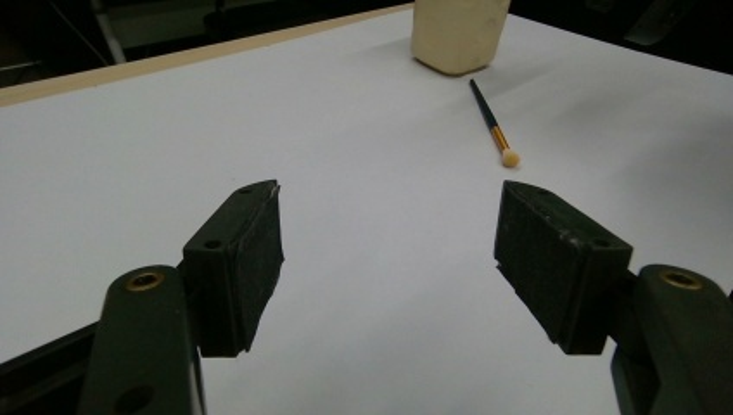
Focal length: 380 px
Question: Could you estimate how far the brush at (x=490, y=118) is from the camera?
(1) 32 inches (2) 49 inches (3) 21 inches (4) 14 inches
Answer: 4

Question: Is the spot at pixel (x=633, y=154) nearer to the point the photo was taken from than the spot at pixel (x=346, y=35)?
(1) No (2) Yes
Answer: 2

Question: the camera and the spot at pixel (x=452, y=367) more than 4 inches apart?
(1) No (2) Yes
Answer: 2

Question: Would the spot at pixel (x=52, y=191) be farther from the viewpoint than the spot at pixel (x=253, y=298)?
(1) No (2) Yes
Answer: 2

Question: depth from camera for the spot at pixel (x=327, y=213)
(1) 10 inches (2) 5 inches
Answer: 1

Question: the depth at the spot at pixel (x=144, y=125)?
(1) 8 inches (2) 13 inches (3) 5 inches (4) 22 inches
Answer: 2

